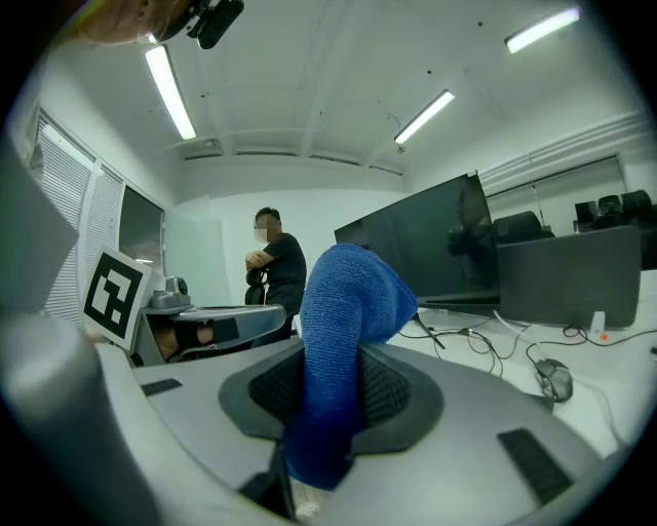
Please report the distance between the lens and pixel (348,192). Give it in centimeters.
307.4 cm.
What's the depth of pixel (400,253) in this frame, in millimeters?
500 mm.
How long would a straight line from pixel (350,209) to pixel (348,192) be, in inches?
15.2 in.
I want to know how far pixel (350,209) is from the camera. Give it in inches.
119.1 in.
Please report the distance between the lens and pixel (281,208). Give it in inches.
100.2 in.
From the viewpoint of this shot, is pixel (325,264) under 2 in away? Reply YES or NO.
NO.
